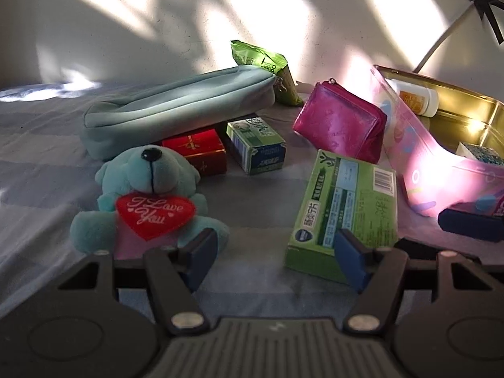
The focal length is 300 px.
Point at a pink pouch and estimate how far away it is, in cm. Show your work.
Position in the image: (334, 119)
Edge pixels: (306, 102), (382, 147)
Size in pixels = √((382 - 306)² + (147 - 102)²) = 88 px
True size ≈ 10.3 cm
Depth = focal length × true size / size in pixels = 300 × 10.3 / 88 = 35.1 cm
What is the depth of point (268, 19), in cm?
42.5
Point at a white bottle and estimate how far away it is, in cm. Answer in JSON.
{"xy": [421, 99], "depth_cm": 46.3}
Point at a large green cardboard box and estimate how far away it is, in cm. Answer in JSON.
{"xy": [348, 194], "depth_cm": 23.9}
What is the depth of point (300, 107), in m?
0.44
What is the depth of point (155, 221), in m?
0.16
